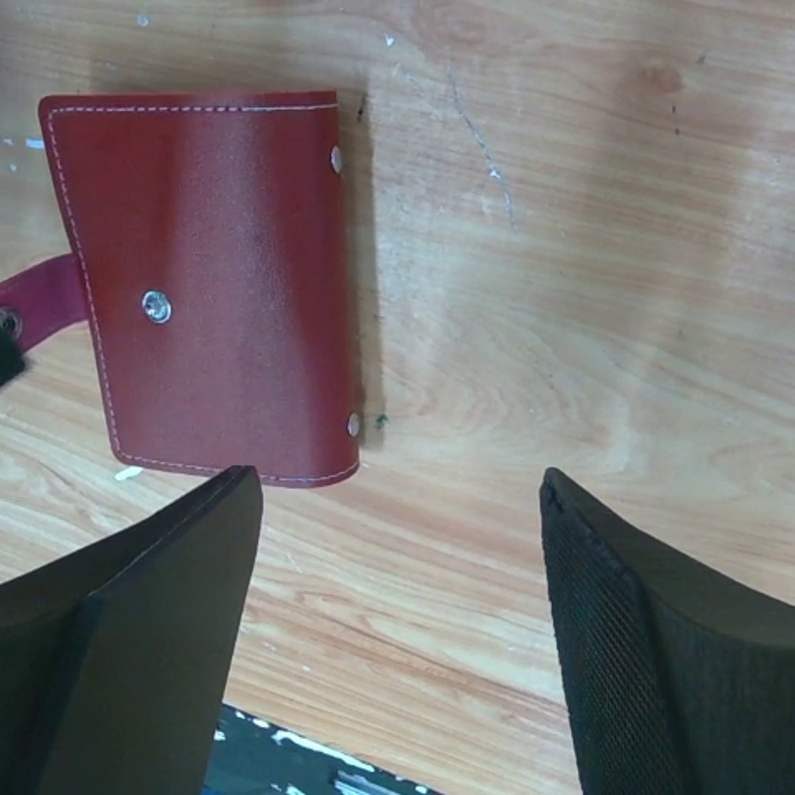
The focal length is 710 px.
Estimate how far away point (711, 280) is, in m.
0.170
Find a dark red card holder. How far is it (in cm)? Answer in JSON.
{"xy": [201, 274], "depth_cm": 18.5}
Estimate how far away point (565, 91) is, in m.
0.163
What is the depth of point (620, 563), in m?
0.092
